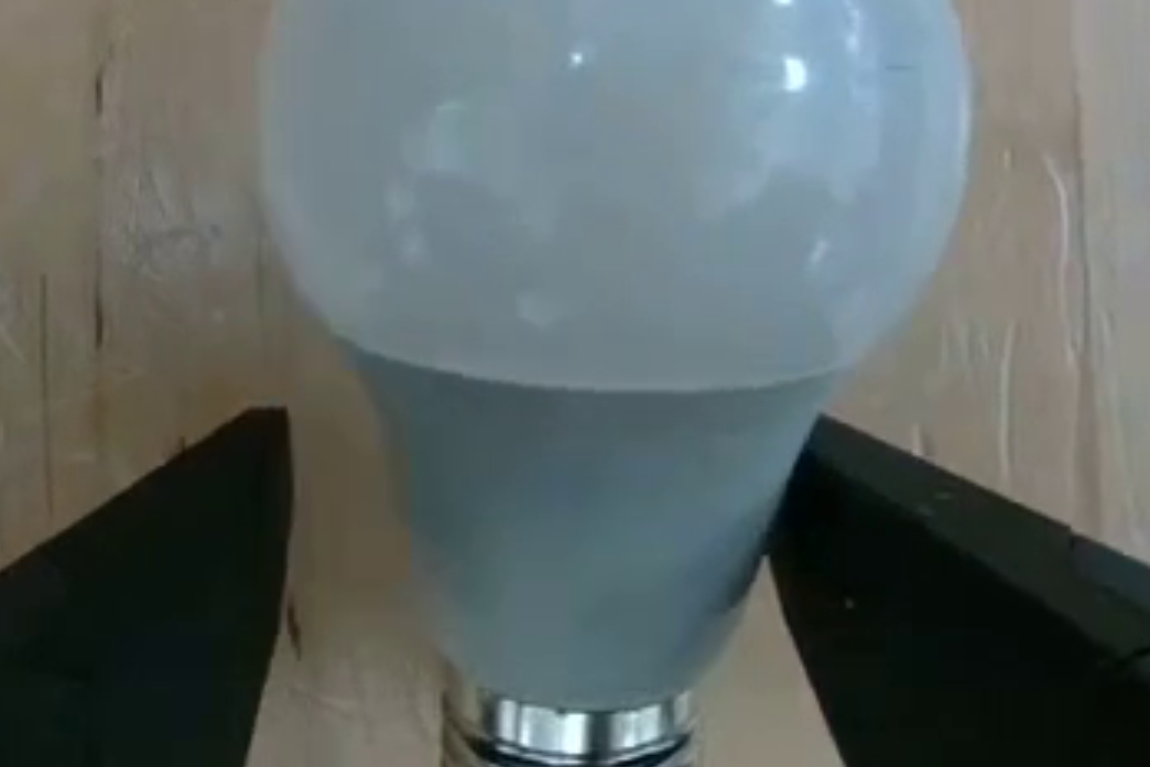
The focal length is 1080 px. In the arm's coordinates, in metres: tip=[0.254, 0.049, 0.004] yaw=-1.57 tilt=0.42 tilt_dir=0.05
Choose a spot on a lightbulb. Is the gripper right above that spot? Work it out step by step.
Lightbulb: at (603, 226)
Spot straight below the gripper: (559, 452)
Error right in the picture ~ 0.002 m
Error up in the picture ~ 0.021 m
Picture right, in the arm's axes = (cos(yaw), sin(yaw)) = (cos(-1.57), sin(-1.57)) = (0.001, -1.000)
Picture up, in the arm's axes = (-sin(yaw), cos(yaw)) = (1.000, 0.001)
Move = error right * picture right + error up * picture up = 0.002 * (0.001, -1.000) + 0.021 * (1.000, 0.001) = (0.021, -0.002) m
Goal = tip + move = (0.254, 0.049) + (0.021, -0.002) = (0.275, 0.047) m
Distance to move = sqrt(0.021**2 + (-0.002)**2) = 0.021 m
Lined up (within 0.02 m)? 0.021 >= 0.02, so no
